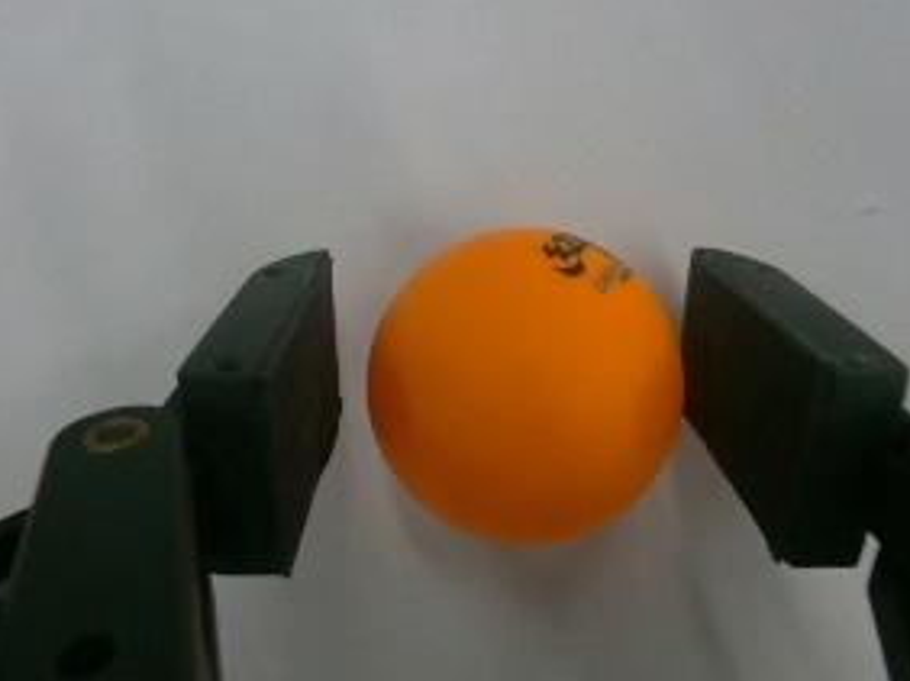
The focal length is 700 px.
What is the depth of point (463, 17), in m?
0.122
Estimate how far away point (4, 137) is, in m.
0.123
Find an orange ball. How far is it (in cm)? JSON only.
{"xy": [524, 388], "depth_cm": 7.7}
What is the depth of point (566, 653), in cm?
10.6
